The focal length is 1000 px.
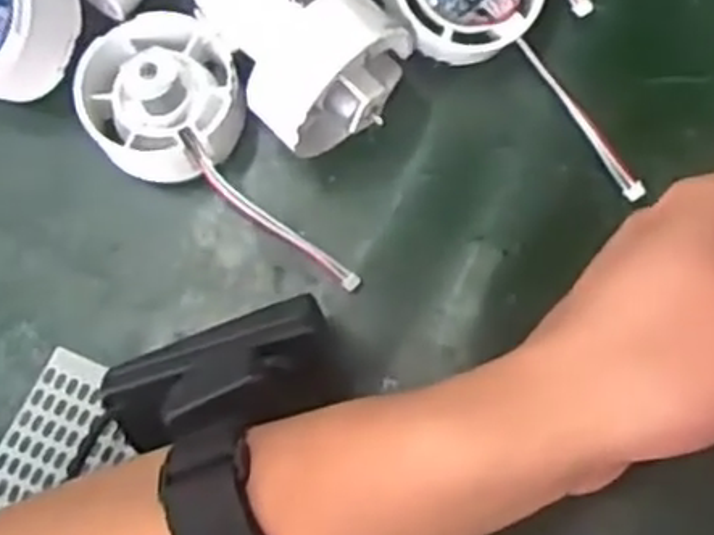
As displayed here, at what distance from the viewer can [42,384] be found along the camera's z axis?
0.35 metres

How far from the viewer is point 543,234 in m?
0.34

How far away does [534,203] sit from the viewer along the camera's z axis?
34.3 centimetres

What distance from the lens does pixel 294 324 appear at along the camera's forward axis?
310mm

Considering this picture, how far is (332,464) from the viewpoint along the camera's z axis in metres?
0.27

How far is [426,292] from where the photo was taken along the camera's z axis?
13.75 inches

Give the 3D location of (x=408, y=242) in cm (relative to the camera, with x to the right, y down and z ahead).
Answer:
(1.9, -0.9, 35.1)

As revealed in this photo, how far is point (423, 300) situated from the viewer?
34.9 cm

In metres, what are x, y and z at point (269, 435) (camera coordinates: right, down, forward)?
(-0.024, 0.047, 0.278)

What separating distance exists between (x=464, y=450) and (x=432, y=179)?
0.13 m

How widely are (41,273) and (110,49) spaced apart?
0.08 meters

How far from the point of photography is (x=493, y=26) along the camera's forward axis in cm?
34.2

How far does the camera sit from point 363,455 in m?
0.27

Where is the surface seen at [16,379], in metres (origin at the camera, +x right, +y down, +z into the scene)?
(-0.117, 0.039, 0.352)

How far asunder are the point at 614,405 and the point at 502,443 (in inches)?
1.19
